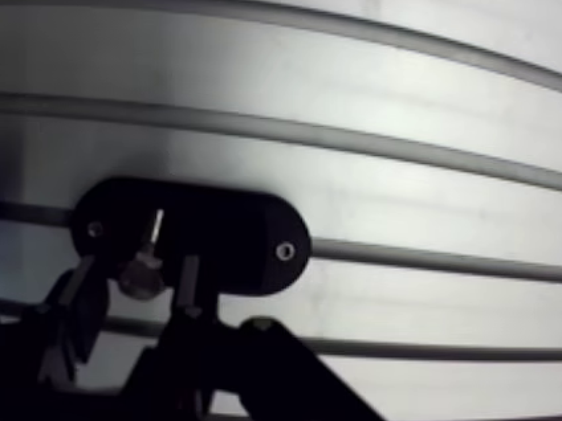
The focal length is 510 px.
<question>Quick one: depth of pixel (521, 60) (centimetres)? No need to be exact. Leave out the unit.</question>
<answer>22</answer>
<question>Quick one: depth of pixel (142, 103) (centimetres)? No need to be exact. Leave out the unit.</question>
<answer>21</answer>
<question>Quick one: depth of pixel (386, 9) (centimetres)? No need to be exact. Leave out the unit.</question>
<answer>21</answer>
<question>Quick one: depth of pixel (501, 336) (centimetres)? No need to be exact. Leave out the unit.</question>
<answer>26</answer>
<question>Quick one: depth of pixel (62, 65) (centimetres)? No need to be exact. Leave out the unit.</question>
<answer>20</answer>
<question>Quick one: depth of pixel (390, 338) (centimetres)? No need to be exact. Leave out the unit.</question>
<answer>25</answer>
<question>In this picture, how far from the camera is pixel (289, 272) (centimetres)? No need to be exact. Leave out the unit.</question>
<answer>22</answer>
